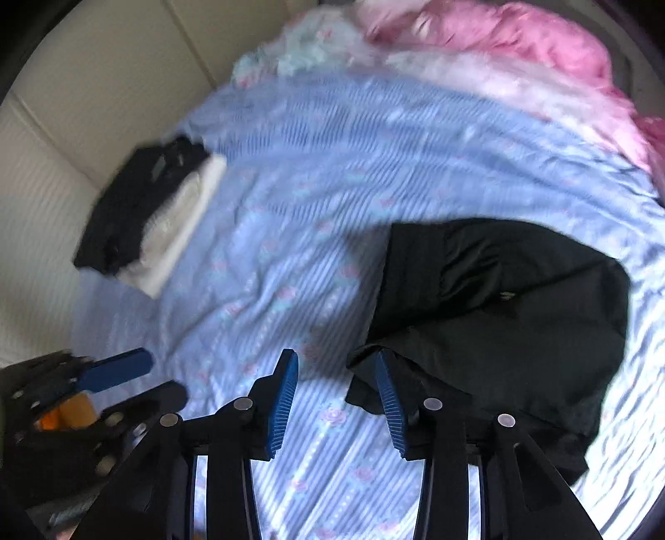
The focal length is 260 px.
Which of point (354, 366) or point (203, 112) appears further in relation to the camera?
point (203, 112)

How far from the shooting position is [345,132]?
30.4 cm

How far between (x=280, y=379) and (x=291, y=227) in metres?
0.219

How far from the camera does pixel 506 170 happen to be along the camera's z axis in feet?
0.804

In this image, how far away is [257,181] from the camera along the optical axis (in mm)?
326

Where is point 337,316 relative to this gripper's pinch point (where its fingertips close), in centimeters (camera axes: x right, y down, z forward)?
(0.0, -0.7, 11.1)

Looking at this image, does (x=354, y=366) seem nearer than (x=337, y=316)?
Yes

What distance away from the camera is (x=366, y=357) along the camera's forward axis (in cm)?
15.9

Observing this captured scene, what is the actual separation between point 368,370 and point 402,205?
0.594 ft

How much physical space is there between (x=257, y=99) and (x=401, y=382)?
61.0 centimetres

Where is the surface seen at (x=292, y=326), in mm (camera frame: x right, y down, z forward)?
(-43, 40, 247)

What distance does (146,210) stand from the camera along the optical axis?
261 millimetres

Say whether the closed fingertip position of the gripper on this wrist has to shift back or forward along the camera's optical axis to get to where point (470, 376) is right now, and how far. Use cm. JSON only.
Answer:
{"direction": "forward", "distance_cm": 2.8}

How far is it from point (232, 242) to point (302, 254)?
0.102m

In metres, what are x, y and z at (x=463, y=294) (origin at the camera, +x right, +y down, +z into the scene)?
(0.106, 0.008, 0.195)

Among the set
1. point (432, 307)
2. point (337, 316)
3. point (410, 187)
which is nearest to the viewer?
point (432, 307)

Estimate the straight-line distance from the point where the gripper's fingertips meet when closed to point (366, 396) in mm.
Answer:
71

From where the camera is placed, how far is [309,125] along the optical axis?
1.035ft

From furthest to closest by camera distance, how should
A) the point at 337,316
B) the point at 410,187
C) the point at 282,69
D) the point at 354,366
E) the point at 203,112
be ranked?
1. the point at 203,112
2. the point at 282,69
3. the point at 410,187
4. the point at 337,316
5. the point at 354,366

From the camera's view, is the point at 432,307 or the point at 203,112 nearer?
the point at 432,307

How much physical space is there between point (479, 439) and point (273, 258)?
26.0cm

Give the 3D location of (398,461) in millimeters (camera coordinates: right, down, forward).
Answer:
(55, 157, 183)

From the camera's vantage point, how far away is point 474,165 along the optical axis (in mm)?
261

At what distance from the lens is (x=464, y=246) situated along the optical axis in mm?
205

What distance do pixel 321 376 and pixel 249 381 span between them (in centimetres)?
7.8

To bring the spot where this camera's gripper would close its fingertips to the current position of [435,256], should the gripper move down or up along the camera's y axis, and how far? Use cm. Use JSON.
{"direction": "up", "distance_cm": 6.1}

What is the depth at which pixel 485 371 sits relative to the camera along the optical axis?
0.160m
